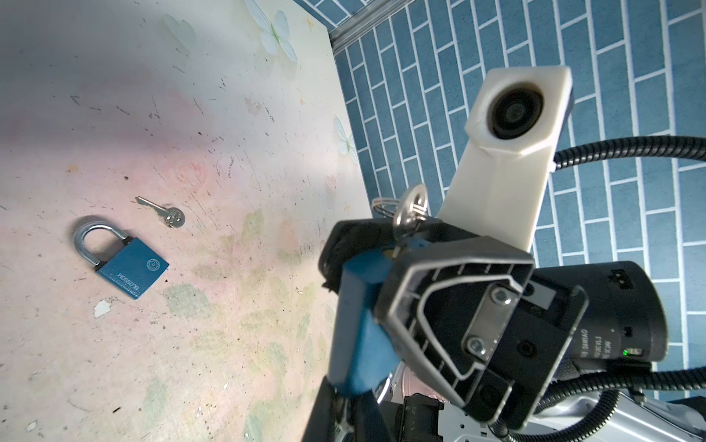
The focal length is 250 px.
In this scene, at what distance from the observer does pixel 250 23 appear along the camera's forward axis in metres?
0.375

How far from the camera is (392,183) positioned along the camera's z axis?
673 mm

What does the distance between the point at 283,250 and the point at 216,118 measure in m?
0.180

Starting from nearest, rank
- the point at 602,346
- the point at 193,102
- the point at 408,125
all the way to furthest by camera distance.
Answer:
the point at 602,346
the point at 193,102
the point at 408,125

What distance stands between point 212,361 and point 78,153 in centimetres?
20.9

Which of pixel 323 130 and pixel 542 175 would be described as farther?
pixel 323 130

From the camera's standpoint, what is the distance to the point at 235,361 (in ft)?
0.929

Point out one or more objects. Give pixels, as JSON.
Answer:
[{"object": "held padlock", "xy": [355, 325]}]

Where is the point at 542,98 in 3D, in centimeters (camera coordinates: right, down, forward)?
(7.6, -5.1, 9.4)

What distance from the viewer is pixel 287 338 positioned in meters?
0.352

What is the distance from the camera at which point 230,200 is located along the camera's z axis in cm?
30.6

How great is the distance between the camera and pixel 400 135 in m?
0.630

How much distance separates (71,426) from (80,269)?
0.343 ft

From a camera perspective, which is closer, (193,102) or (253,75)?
(193,102)

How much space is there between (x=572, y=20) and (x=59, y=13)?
2.304 ft

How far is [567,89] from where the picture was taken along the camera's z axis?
0.090 m

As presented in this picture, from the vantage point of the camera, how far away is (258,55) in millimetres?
381

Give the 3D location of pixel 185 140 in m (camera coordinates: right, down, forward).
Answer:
(-0.172, -0.103, 0.270)
